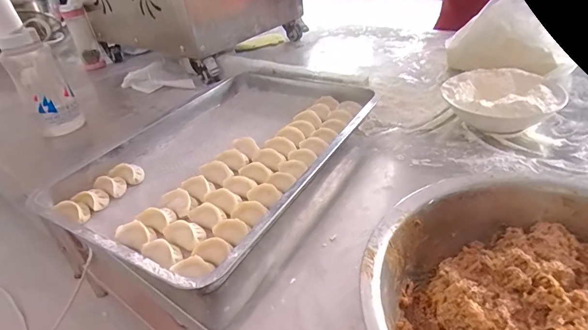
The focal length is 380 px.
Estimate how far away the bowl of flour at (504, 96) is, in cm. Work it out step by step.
Opposite edges: (441, 96), (568, 96)
True span ≈ 20.2 cm
Span in the image = 568 - 441 = 127 px
Distance from the camera = focal length × true span / span in the image = 380 × 20.2 / 127 = 60.4 cm
